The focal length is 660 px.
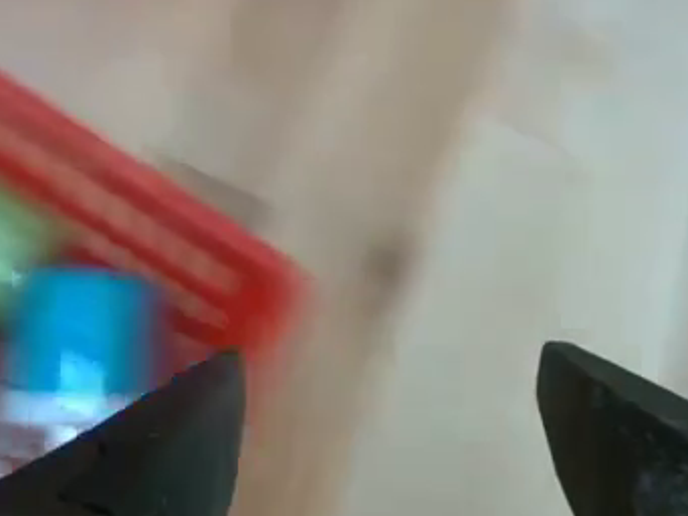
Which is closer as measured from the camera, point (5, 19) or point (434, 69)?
point (5, 19)

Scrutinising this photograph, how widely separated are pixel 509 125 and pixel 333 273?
0.267 ft

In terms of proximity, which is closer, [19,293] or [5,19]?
[19,293]

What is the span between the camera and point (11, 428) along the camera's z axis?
0.440ft

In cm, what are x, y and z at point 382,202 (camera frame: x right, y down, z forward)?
(1.2, -1.7, 20.2)

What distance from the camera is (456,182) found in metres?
0.210

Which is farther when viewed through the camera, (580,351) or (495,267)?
(495,267)

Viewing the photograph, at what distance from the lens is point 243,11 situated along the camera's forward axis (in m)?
0.213

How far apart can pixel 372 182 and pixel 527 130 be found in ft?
0.196

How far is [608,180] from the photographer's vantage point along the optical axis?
0.222m

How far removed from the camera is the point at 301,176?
0.199 metres

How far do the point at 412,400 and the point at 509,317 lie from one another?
4.0 cm

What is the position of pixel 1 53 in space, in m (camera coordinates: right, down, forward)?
(-0.102, -0.061, 0.192)

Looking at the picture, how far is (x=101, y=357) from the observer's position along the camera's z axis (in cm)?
13.8

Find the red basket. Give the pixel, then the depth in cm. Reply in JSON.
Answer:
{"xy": [154, 224], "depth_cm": 13.6}

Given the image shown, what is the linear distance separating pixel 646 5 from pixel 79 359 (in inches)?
9.33

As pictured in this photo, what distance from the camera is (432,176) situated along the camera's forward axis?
20.8cm

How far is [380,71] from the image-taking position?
216mm
